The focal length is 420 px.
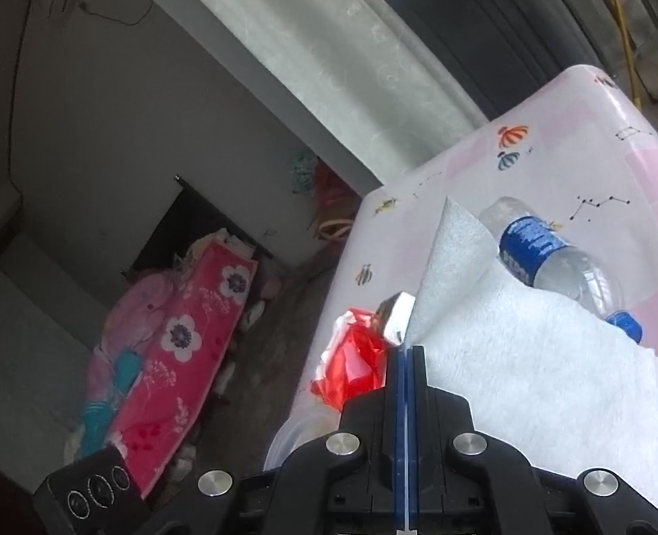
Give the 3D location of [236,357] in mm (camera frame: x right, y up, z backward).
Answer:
(-560, -523, -2359)

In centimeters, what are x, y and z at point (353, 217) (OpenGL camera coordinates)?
(8.3, 17.4, -143.1)

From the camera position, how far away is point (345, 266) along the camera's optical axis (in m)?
0.747

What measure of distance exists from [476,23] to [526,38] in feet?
0.435

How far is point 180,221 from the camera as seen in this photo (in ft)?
8.572

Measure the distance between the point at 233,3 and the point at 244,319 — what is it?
1.913 metres

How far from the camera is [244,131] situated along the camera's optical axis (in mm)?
1998

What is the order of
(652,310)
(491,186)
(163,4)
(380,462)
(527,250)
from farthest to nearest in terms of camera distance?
1. (163,4)
2. (491,186)
3. (527,250)
4. (652,310)
5. (380,462)

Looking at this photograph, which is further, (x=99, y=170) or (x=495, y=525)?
(x=99, y=170)

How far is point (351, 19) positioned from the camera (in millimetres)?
870

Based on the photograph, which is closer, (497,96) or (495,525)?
(495,525)

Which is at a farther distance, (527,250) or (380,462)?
(527,250)

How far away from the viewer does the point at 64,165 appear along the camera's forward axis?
2.610m

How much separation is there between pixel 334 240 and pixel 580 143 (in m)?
1.188

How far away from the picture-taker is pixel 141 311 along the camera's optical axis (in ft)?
7.710

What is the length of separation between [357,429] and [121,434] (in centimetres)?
199.6

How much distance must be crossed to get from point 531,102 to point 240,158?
1.752m

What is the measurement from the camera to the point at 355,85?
38.04 inches

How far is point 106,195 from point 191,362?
1510 mm

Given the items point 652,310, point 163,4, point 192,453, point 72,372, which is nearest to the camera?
point 652,310

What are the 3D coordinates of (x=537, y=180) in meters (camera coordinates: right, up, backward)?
(0.256, 0.109, -0.459)

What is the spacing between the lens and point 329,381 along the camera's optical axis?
404 millimetres

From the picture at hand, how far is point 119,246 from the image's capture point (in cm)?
305.9
